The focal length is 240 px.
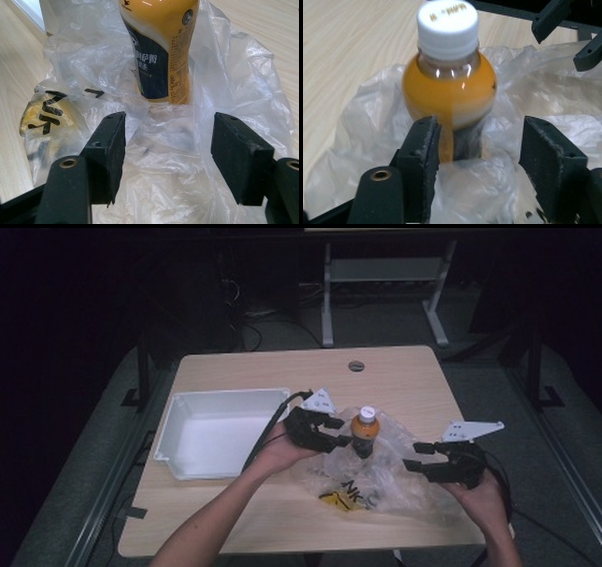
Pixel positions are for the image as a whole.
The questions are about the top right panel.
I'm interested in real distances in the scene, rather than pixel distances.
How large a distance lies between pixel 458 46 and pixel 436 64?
0.01 metres

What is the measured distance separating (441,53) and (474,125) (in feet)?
0.17

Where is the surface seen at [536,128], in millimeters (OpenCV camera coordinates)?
(32, 6, 89)

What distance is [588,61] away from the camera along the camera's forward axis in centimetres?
18.5

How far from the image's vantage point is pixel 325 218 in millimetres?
62

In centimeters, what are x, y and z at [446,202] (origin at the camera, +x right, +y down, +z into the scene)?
(-0.4, 6.2, 16.2)

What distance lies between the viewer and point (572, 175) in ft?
0.23

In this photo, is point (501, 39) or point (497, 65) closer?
point (497, 65)

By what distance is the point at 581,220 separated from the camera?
2.78 inches

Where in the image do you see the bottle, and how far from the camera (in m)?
(449, 92), 0.128 m

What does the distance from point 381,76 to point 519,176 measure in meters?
0.17

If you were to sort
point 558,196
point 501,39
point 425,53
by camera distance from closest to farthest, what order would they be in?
point 558,196 → point 425,53 → point 501,39

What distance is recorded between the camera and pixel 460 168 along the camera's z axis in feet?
0.59

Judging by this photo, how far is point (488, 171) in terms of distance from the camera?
17.9cm

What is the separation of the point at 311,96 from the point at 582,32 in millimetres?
407

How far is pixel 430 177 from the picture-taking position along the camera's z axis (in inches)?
3.15

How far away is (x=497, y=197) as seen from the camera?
0.554 ft

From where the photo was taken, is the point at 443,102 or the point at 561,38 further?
the point at 561,38
